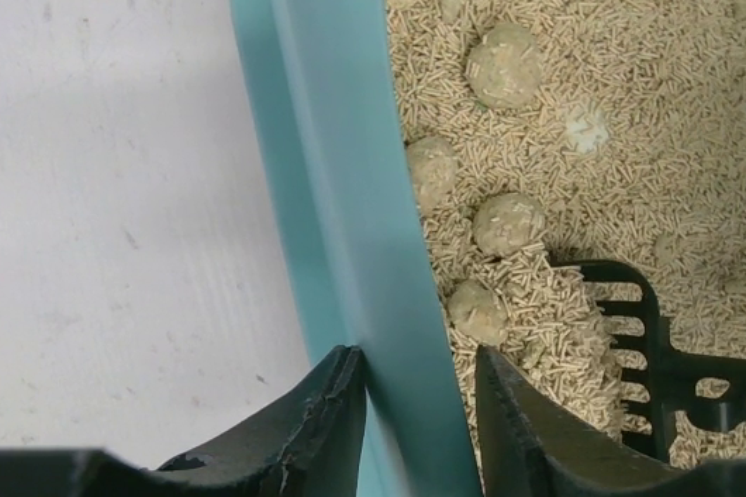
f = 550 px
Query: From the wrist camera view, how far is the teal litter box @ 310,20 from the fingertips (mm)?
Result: about 86 mm
